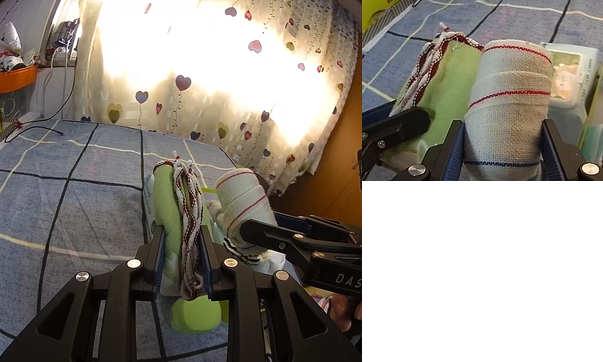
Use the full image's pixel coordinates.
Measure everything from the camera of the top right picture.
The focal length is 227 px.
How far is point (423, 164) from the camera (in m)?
0.081
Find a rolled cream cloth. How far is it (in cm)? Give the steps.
Location: (509, 97)
Edges: (464, 116), (540, 126)
Apparent size = √((540 − 464)² + (126 − 116)²) = 77 px
Physical size ≈ 4.0 cm
Depth = focal length × physical size ÷ apparent size = 227 × 4.0 ÷ 77 = 11.8 cm
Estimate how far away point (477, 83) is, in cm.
12.3
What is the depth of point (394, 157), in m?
0.127
